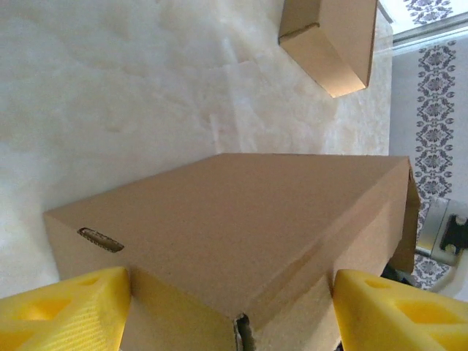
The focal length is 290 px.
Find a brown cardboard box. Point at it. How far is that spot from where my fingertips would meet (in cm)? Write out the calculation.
Where the fingertips would meet: pixel (231, 282), depth ≈ 9.4 cm
Brown cardboard box: pixel (223, 238), depth ≈ 10.4 cm
Forward = object depth - fingertip depth = 10.4 - 9.4 = 1.0 cm
Right of the fingertips ≈ -0.3 cm
Down from the fingertips ≈ -1.3 cm
Total distance = √(forward² + right² + down²) = √(1.0² + (-0.3)² + (-1.3)²) = 1.7 cm
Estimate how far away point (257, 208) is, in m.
0.126
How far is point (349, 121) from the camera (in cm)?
48.2
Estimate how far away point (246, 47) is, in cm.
29.5
